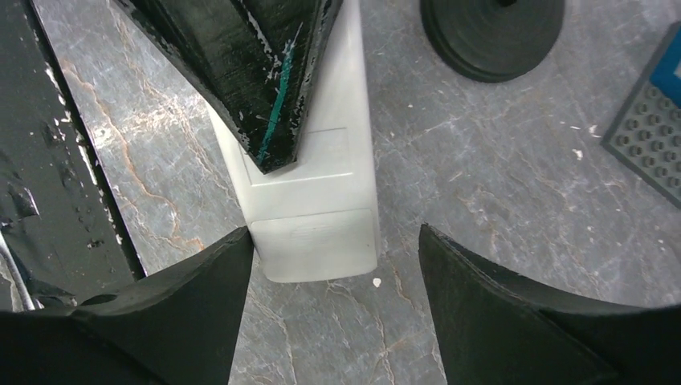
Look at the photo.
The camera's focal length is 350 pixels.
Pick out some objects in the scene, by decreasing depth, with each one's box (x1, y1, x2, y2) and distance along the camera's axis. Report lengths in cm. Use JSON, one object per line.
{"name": "gray studded block", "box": [602, 81, 681, 209], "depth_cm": 29.2}
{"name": "black round base", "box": [421, 0, 565, 83], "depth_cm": 25.2}
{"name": "white plastic box", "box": [209, 0, 381, 282], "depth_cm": 13.5}

